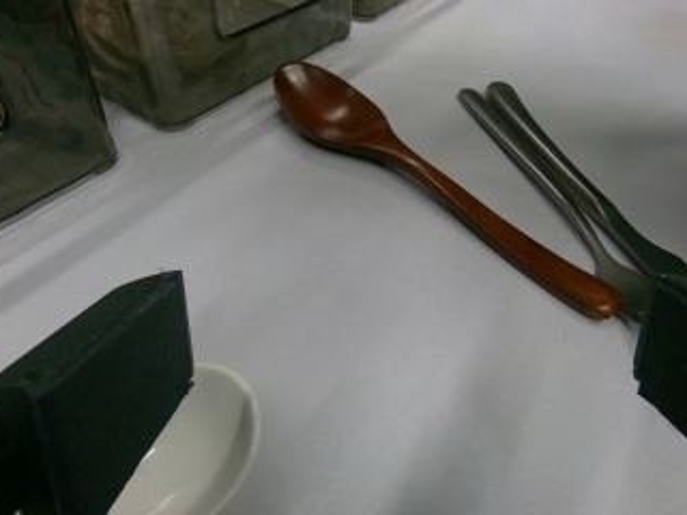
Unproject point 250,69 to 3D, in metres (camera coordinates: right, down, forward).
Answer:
(-0.046, -0.094, 0.236)

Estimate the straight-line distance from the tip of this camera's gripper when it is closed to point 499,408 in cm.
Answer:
5.6

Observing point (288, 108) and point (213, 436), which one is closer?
point (213, 436)

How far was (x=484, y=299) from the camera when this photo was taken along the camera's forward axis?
0.543ft

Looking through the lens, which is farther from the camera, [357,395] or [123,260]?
[123,260]

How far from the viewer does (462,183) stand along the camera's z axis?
0.682ft

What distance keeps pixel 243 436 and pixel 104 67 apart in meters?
0.175

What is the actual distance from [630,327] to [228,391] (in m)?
0.138

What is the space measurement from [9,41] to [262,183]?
0.301ft

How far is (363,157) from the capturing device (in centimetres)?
21.5

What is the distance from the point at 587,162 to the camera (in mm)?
226

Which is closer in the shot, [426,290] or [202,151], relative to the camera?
[426,290]

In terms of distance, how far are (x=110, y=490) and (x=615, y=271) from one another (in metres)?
0.175

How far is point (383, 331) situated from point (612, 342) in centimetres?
8.0

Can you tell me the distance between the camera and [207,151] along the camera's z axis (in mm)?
210

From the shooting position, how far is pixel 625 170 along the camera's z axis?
0.734 ft

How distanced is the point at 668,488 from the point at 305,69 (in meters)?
0.215

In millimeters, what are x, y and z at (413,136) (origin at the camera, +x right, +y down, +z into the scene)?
(35, -60, 230)

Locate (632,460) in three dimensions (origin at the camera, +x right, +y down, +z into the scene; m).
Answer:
(0.084, 0.059, 0.129)

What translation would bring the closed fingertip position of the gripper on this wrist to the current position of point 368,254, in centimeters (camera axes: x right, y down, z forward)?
(-0.7, -0.9, 6.4)

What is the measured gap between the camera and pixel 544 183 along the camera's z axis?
0.676 ft

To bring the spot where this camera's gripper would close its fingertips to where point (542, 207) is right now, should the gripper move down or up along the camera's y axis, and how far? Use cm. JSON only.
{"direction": "up", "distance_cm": 3.0}

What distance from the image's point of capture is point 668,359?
72 millimetres

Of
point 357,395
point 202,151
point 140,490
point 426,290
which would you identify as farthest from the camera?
point 202,151

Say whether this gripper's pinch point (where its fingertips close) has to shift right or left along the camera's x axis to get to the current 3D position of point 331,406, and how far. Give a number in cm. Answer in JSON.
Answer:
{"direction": "left", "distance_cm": 2.0}

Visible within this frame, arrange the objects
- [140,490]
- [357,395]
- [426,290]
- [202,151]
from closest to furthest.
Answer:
[140,490] < [357,395] < [426,290] < [202,151]

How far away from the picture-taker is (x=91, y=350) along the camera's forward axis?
0.214 ft
